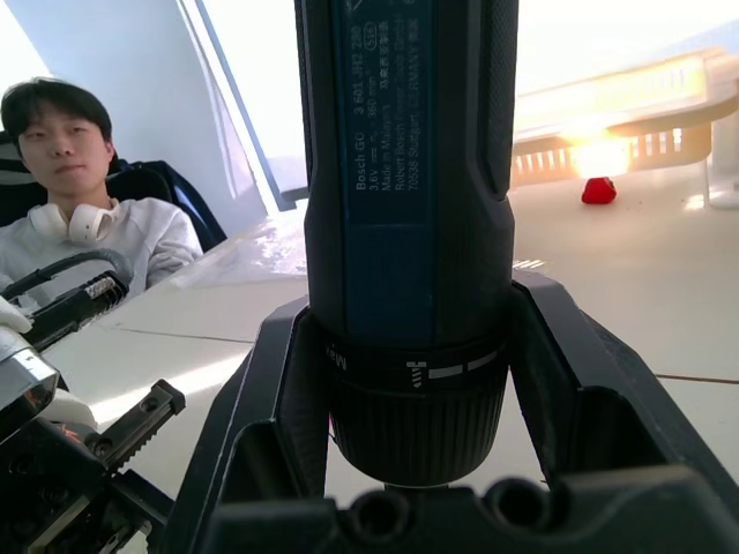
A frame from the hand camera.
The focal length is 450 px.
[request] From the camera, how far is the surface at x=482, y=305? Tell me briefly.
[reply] From the viewpoint of this photo, the surface at x=482, y=305 is 7.3 cm away.
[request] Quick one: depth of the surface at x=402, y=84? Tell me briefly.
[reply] Seen from the camera, the surface at x=402, y=84 lies at a depth of 6.2 cm.
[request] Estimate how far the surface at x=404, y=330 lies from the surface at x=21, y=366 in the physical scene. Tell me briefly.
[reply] As the crow flies, the surface at x=21, y=366 to the surface at x=404, y=330 is 11.6 cm.
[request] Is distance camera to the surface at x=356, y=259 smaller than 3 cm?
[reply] no
